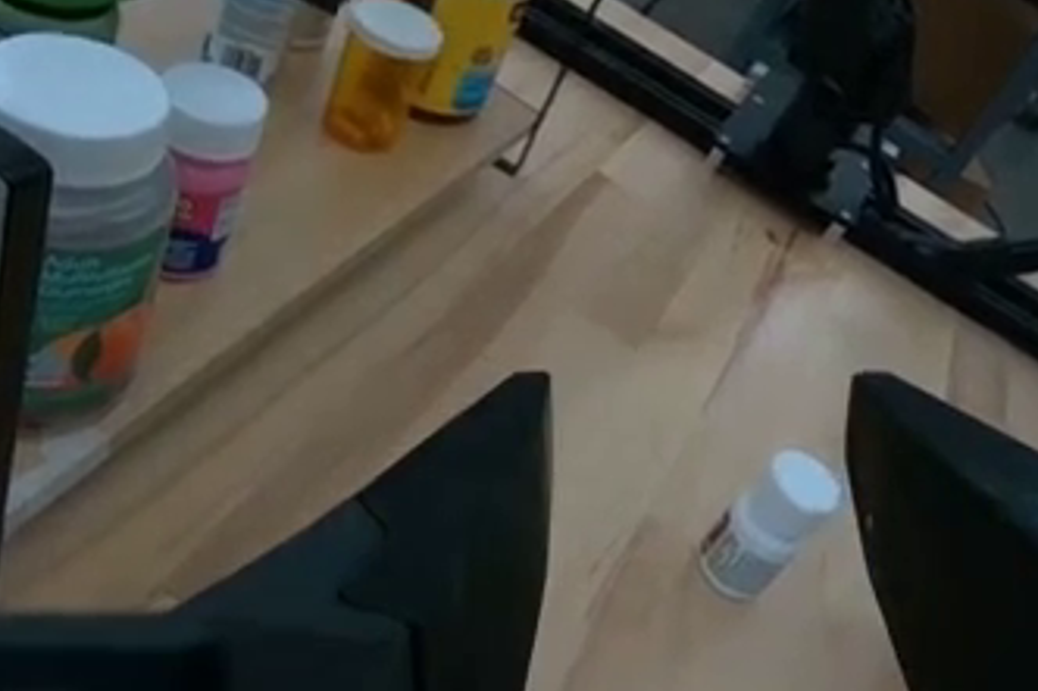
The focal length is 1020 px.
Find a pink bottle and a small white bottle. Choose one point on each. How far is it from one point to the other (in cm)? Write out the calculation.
Pink bottle: pixel (214, 95), depth ≈ 36.7 cm
Small white bottle: pixel (783, 508), depth ≈ 43.2 cm
Gap across the image ≈ 27.3 cm
Depth gap = 43.2 - 36.7 = 6.5 cm
Straight-line distance = sqrt(gap across the image^2 + depth gap^2) = sqrt(27.3^2 + 6.5^2) = 28.1 cm
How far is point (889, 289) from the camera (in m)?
0.764
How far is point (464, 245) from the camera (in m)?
0.575
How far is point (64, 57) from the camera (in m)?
0.284
